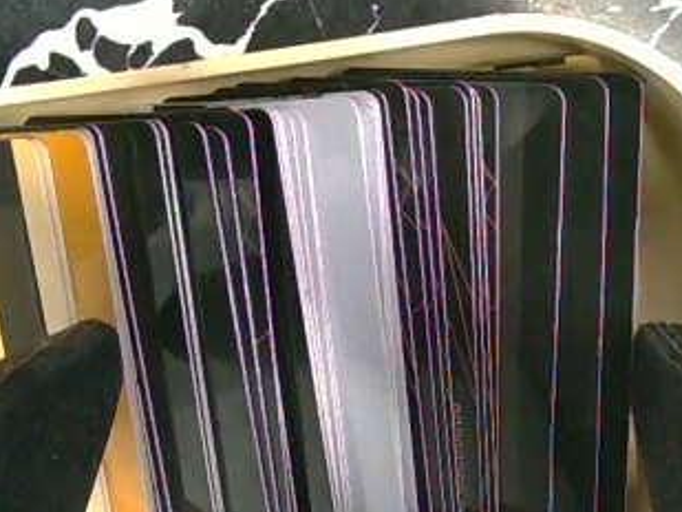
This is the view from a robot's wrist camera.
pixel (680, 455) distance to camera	12.0 cm.
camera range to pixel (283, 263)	14.0 cm.
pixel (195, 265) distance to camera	14.2 cm.
